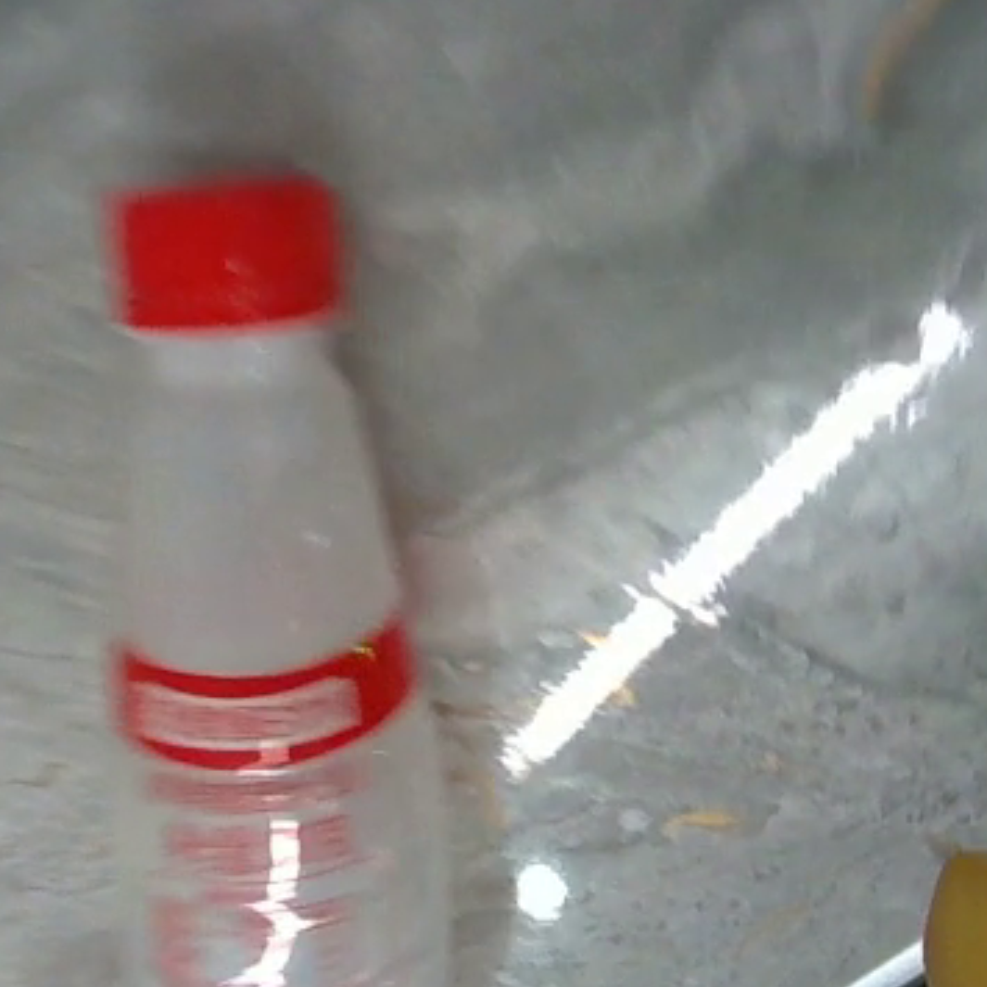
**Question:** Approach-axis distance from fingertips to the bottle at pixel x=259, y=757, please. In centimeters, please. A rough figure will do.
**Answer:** 5 centimeters

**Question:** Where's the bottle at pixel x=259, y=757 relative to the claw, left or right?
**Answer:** left

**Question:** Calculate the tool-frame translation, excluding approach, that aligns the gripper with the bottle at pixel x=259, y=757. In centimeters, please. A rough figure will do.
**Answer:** left by 2 centimeters, down by 2 centimeters

